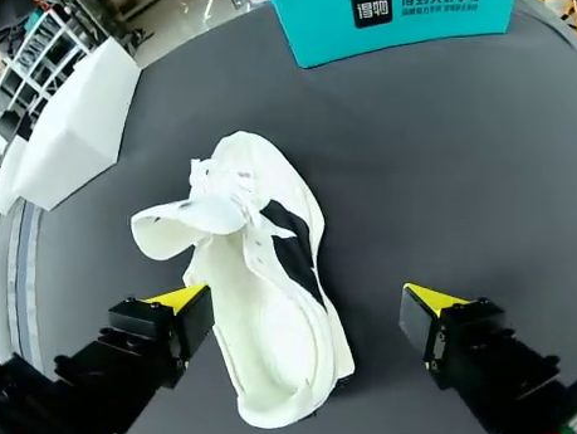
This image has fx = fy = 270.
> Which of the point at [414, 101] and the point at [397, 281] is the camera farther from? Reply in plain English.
That would be the point at [414, 101].
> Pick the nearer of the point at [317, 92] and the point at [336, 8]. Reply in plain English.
The point at [336, 8] sits closer.
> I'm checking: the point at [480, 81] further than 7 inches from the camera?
yes
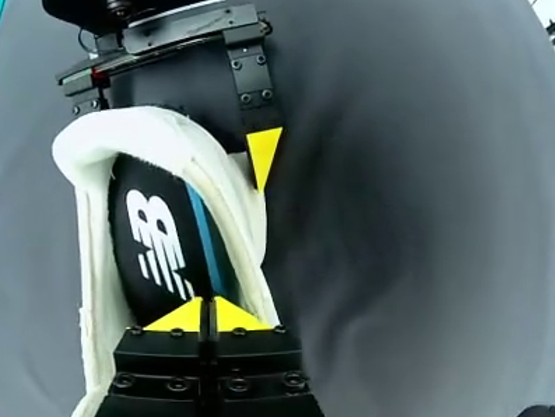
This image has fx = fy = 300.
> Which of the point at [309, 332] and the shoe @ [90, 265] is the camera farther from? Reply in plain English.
That would be the point at [309, 332].
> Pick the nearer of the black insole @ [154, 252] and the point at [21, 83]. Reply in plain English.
The black insole @ [154, 252] sits closer.
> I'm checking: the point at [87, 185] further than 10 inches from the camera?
no
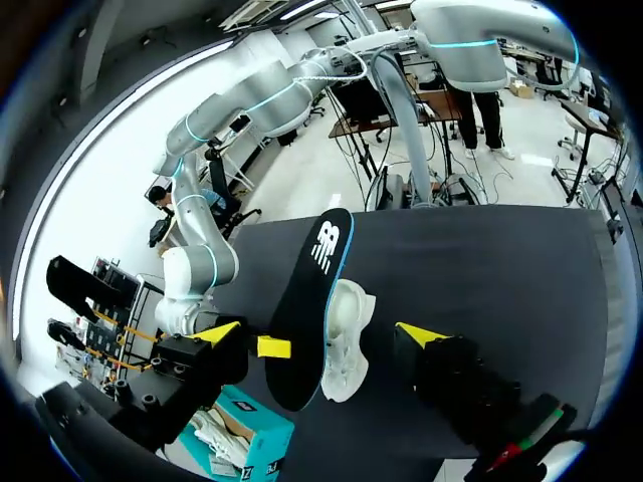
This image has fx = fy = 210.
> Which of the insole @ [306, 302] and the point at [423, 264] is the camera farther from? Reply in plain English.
That would be the point at [423, 264].
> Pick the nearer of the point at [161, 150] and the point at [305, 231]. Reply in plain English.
The point at [161, 150] sits closer.
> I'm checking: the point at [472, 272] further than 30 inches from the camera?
no
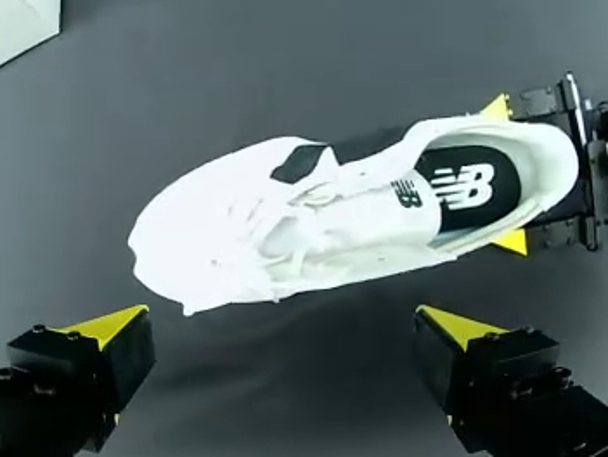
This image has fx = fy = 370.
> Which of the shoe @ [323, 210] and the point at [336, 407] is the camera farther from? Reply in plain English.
That would be the point at [336, 407].
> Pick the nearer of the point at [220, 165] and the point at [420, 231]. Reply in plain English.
The point at [420, 231] sits closer.
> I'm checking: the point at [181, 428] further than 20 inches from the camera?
no
